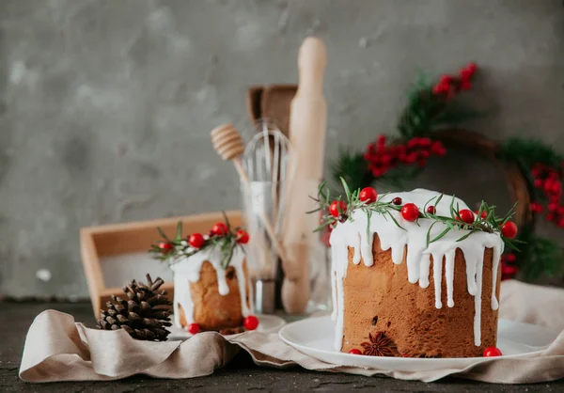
- Depth to the metal whisk at (266, 205), please.
- 3.9 feet.
- What's the camera depth reading for the wooden rolling pin?
- 4.0 feet.
- By what amount is the christmas wreath at (445, 134) deeper than the small christmas cake at (414, 273)?
- 1.6 feet.
- How far away does the spot at pixel (333, 24) sit from the point where this was shot?
- 4.8 feet.
- What's the range from the camera to the rosemary sprig at (388, 210)?
- 3.0 feet.
